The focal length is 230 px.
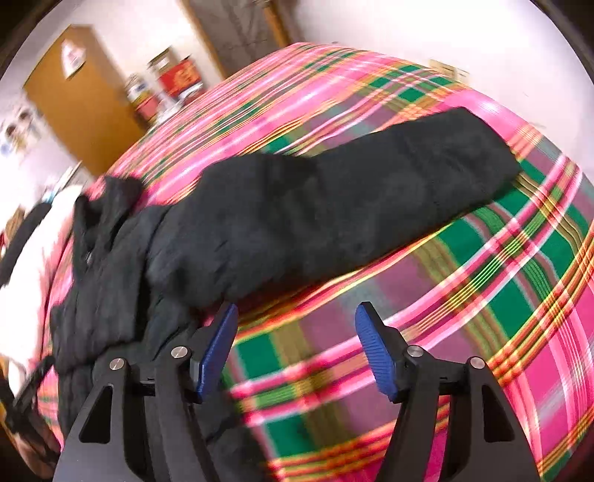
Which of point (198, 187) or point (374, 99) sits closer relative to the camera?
point (198, 187)

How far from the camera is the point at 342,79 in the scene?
0.340 m

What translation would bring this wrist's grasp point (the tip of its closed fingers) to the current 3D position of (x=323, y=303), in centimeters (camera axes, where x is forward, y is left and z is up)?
(5.1, -2.2, -0.8)

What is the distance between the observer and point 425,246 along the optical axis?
16.7cm

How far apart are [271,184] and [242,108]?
1.401 feet

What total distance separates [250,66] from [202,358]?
44.07 inches

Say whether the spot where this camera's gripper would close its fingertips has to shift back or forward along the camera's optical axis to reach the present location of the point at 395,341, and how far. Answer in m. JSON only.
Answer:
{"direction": "back", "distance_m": 0.052}

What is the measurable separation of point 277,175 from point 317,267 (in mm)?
91

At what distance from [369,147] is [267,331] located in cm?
20.5

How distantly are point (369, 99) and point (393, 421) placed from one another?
0.385 meters

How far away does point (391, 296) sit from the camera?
0.161 m

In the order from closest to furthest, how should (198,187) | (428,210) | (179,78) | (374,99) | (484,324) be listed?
(484,324), (428,210), (198,187), (374,99), (179,78)

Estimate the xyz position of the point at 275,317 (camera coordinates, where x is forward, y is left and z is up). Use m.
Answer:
(0.188, 0.017, -0.059)

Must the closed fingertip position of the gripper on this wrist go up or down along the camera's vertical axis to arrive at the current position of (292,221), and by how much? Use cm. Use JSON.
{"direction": "up", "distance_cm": 5.9}

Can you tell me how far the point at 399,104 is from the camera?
0.243 m

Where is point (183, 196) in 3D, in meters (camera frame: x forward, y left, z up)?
(0.352, 0.192, 0.091)

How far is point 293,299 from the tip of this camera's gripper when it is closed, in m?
0.062

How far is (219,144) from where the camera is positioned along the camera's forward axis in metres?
0.409

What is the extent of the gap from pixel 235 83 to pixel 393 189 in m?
0.812

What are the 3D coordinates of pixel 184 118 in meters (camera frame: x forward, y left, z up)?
(0.683, 0.418, 0.490)

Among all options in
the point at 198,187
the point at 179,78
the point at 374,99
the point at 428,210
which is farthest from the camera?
the point at 179,78

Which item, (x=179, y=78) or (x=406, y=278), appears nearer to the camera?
(x=406, y=278)

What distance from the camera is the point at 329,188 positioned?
209 millimetres

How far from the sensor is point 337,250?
0.183 metres

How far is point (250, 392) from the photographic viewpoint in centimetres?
16.0

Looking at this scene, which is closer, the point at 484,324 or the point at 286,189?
the point at 484,324

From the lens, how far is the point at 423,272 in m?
0.159
